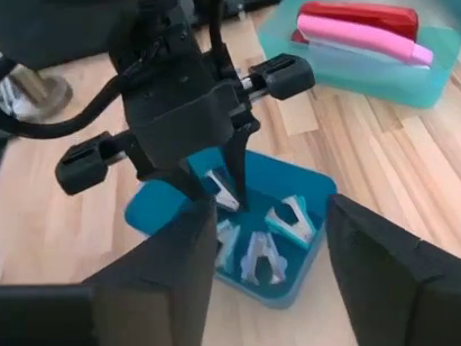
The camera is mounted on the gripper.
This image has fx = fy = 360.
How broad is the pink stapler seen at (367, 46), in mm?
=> 35 mm
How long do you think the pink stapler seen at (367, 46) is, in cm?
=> 17.3 cm
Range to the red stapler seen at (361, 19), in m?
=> 0.495 m
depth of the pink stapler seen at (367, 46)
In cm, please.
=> 45.2 cm
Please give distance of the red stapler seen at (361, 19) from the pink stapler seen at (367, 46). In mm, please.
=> 66 mm
